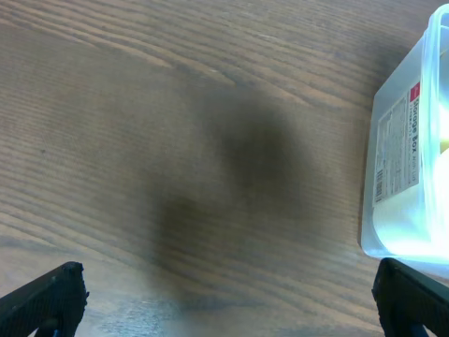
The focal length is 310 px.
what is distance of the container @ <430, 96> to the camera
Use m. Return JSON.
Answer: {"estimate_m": 0.193}
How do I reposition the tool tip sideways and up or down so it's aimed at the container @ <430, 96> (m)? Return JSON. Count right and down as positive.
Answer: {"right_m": 0.133, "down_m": -0.029}
